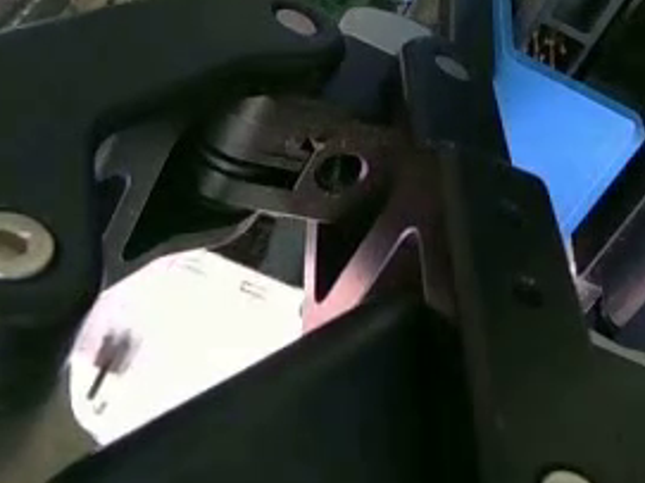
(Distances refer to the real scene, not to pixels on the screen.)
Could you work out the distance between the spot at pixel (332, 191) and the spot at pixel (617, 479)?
0.051 m
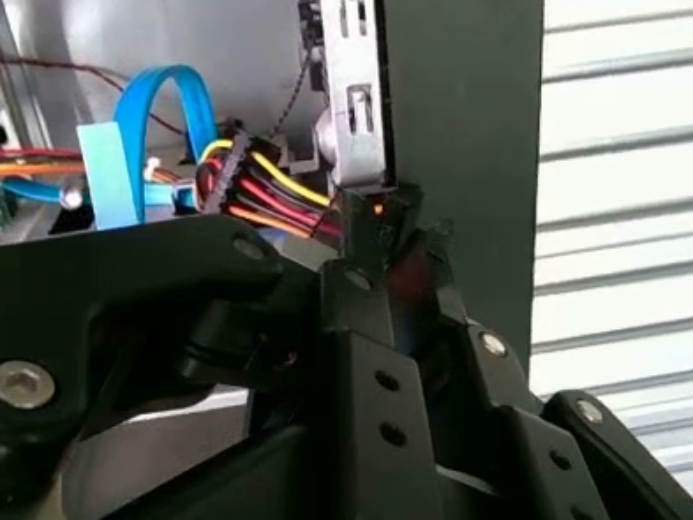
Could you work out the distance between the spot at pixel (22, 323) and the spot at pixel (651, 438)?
0.466 m
